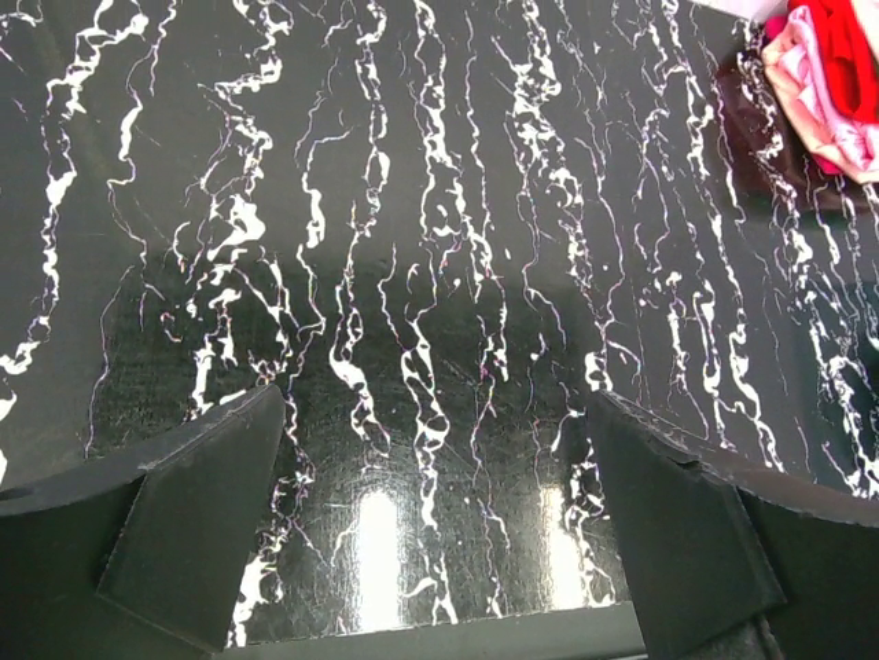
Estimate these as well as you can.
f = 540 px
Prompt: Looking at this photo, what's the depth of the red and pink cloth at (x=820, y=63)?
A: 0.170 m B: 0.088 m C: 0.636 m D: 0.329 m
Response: C: 0.636 m

